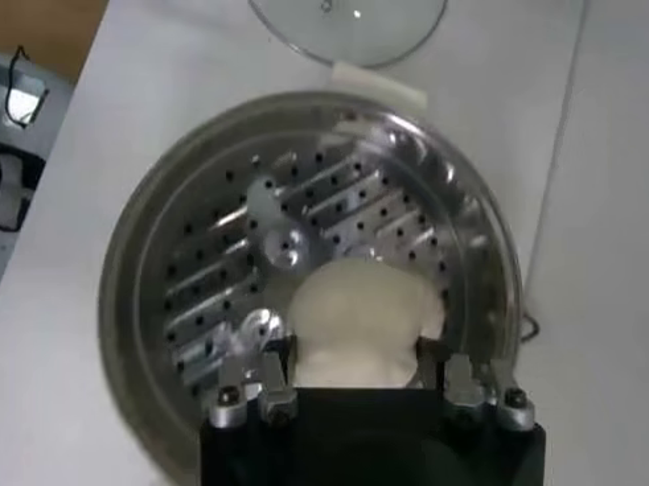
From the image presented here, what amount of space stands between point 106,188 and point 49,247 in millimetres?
87

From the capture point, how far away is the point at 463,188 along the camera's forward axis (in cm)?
34.6

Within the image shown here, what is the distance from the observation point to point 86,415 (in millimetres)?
468

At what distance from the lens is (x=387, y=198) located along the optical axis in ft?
1.29

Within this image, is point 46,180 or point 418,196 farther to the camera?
point 46,180

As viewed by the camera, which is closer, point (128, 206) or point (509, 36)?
point (128, 206)

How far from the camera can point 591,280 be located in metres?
0.58

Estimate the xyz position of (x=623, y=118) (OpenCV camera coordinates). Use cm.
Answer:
(43.5, -18.2, 62.3)

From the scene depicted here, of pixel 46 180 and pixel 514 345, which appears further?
pixel 46 180

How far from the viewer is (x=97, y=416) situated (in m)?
0.47

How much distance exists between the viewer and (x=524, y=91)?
0.61 m

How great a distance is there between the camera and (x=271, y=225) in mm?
369

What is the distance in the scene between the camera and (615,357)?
0.58 metres

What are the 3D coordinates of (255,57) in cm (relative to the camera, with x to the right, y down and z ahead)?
(-8.5, -23.0, 54.8)

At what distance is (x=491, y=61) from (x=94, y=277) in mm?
577

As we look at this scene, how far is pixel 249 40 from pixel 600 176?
51.2cm

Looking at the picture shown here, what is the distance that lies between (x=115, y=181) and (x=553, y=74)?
0.60 metres

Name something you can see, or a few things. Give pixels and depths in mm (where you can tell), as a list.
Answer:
- perforated tray [258, 243]: 366 mm
- held bun [356, 324]
